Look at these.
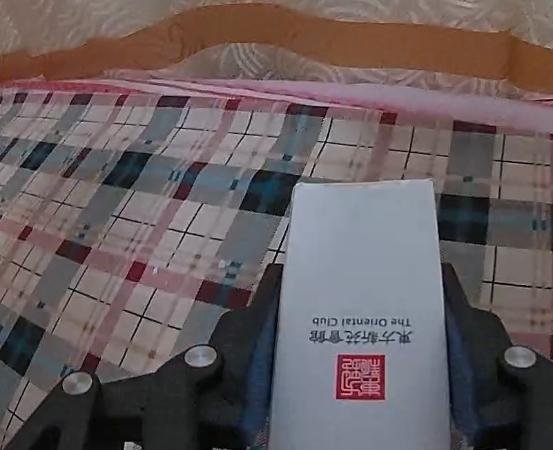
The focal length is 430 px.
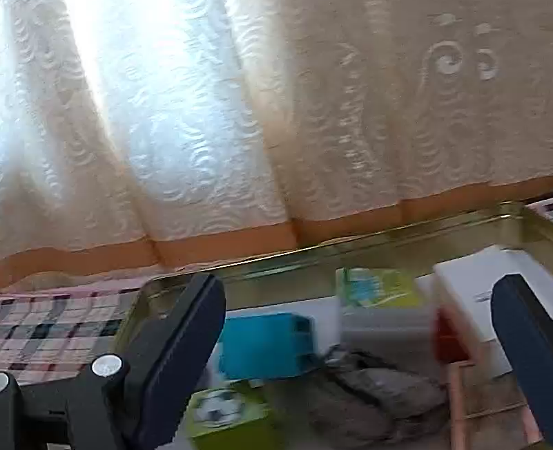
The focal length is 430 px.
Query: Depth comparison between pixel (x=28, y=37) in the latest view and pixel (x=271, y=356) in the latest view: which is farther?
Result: pixel (x=28, y=37) in the latest view
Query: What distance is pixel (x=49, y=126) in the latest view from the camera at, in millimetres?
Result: 355
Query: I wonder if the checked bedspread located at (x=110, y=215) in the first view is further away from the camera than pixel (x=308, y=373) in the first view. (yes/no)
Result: yes
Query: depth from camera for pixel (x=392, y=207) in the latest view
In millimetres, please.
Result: 396
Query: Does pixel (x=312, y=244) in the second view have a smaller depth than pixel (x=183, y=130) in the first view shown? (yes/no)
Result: no
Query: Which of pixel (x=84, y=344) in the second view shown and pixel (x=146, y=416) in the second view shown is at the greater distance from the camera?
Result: pixel (x=84, y=344) in the second view shown
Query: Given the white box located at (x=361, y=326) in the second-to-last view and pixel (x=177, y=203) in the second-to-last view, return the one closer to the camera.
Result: white box located at (x=361, y=326) in the second-to-last view
